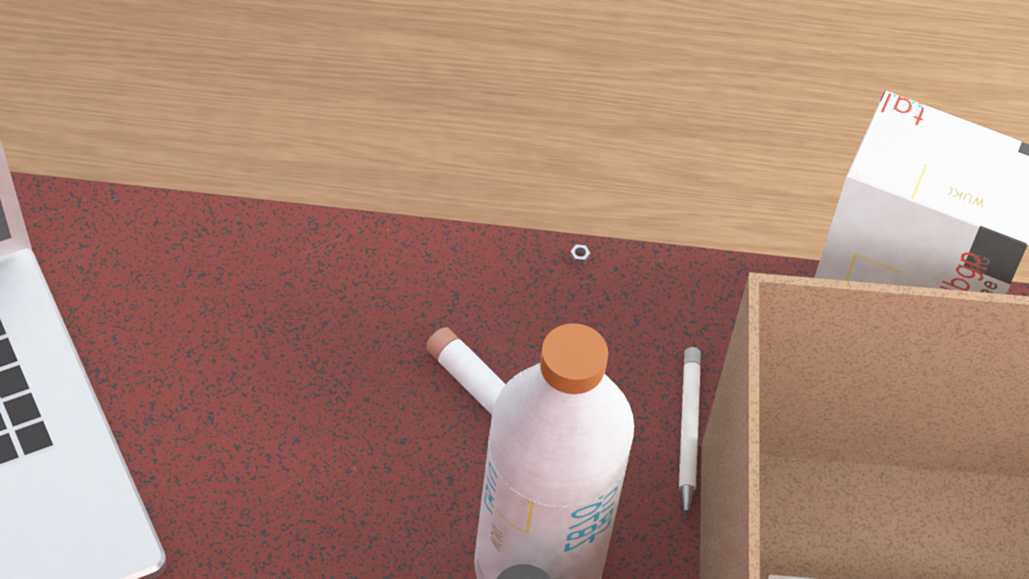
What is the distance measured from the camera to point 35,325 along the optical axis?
128.3 centimetres

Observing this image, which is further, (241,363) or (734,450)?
(241,363)

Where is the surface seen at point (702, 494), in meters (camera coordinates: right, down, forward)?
(0.101, 0.111, 1.261)

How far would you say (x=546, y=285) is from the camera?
1335 millimetres

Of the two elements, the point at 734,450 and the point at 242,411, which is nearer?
the point at 734,450

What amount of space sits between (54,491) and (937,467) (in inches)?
18.74

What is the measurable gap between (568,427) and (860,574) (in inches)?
9.63

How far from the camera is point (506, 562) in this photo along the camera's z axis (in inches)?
46.31

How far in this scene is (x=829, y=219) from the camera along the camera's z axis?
2.462 m

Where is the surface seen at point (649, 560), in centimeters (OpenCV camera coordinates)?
(7.2, 14.4, 124.3)

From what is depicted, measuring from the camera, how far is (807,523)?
4.128 feet

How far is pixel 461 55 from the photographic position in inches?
100.36

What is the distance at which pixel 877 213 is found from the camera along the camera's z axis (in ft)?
3.962

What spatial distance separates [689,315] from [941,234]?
0.183m

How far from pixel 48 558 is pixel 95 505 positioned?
0.123 feet

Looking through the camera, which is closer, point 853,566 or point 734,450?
point 734,450

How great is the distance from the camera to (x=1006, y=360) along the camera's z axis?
3.893 ft
